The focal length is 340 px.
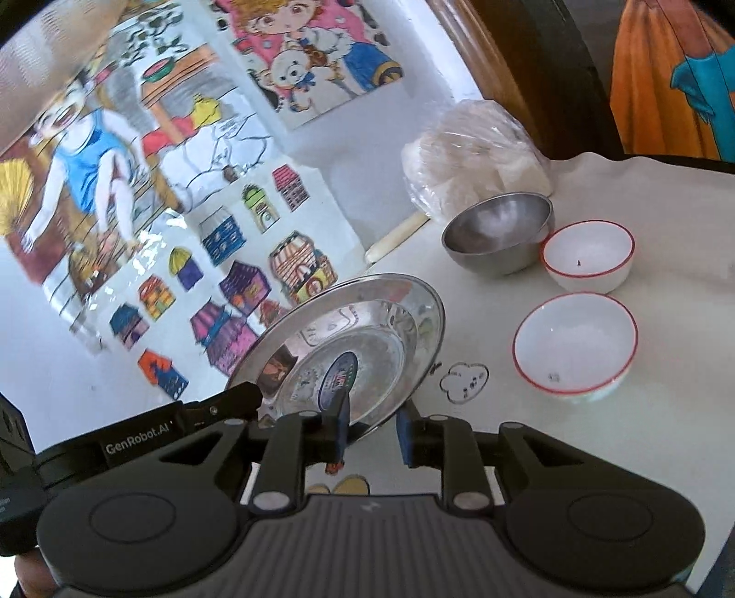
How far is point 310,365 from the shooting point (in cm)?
20.1

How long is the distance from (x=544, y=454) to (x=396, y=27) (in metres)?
0.661

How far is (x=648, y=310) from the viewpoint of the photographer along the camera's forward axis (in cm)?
19.9

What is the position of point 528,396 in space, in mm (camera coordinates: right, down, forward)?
(110, 54, 217)

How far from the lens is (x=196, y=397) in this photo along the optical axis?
1.339ft

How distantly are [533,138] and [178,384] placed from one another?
0.677 meters

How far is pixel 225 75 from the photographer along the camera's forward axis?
1.090 feet

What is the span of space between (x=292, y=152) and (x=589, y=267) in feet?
1.264

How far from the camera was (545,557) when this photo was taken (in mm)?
38

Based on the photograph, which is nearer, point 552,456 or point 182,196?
point 552,456

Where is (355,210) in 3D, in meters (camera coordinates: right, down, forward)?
(-0.024, -0.159, 0.482)

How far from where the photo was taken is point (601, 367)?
0.194 m

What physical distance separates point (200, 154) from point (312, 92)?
0.599 feet

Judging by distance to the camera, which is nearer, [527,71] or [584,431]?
[584,431]

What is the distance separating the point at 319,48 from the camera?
0.388m

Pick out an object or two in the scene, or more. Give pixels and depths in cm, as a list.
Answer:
- steel bowl (499, 235): 35.0 cm

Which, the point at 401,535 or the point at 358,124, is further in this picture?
the point at 358,124

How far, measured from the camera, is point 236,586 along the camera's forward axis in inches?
1.31
